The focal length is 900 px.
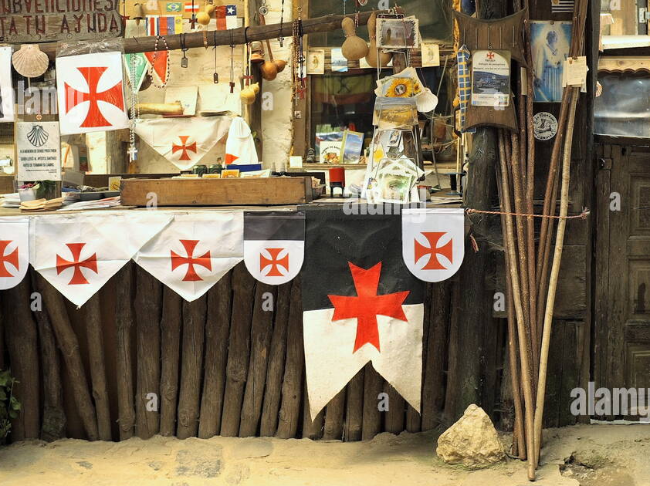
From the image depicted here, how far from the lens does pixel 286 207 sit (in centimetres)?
551

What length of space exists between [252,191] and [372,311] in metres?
1.07

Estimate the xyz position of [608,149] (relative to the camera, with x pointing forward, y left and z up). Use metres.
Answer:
(5.60, -1.79, 0.59)

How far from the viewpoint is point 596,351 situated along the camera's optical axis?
5652 millimetres

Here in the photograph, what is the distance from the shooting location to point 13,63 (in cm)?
594

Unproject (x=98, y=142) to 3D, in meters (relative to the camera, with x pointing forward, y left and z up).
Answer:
(10.21, 2.51, 1.12)

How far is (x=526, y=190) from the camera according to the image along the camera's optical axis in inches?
203

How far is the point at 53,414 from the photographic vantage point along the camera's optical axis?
5.84 meters

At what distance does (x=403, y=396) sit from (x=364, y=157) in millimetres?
4931

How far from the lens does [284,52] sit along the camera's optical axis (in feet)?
32.7

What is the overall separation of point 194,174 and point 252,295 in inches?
38.3

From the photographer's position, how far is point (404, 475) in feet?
16.6

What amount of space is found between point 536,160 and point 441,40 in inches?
188

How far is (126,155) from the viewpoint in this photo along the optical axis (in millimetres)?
10488

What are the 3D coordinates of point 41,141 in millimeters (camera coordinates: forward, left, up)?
(5950, 1821, 654)

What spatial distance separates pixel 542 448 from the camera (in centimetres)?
525

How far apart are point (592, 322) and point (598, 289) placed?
0.22 m

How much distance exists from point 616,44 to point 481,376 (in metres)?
4.86
